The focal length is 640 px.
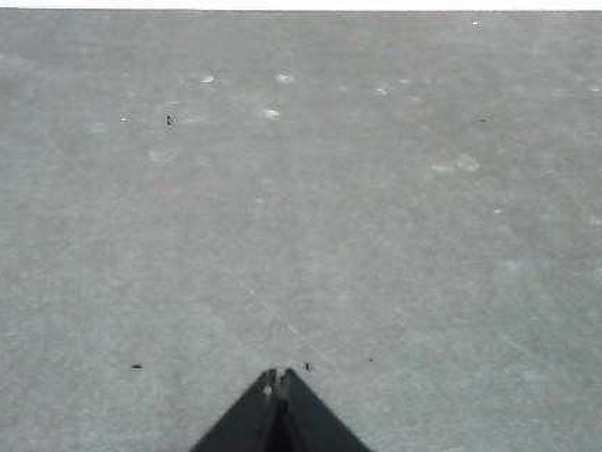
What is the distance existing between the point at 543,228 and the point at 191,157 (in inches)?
8.75

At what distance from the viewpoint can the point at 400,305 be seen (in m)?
0.313

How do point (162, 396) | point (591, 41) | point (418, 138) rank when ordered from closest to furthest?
point (162, 396) → point (418, 138) → point (591, 41)

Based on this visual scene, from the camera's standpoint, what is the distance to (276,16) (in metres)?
0.695

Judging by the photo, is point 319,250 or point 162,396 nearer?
point 162,396

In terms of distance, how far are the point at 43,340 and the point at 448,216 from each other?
0.232 meters

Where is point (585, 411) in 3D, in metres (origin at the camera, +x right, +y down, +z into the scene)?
(0.115, 0.076, 0.263)

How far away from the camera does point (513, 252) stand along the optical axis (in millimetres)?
354

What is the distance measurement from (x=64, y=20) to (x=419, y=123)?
0.394 m

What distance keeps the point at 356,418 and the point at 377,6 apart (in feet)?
1.898

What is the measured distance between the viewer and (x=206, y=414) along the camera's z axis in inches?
9.87

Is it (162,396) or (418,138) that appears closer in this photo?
(162,396)

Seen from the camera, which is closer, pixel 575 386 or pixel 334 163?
pixel 575 386

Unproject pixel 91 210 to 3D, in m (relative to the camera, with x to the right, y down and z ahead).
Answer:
(-0.121, -0.009, 0.368)

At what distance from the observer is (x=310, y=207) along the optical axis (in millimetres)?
383

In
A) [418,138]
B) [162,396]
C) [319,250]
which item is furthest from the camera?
[418,138]

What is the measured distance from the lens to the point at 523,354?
0.289 meters

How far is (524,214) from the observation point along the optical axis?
0.386 m

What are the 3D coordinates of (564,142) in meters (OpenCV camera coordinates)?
(0.187, -0.059, 0.470)

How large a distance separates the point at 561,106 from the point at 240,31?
1.017 ft

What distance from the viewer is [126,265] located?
12.86 inches

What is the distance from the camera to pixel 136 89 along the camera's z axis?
517mm

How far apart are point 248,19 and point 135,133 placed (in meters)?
0.286
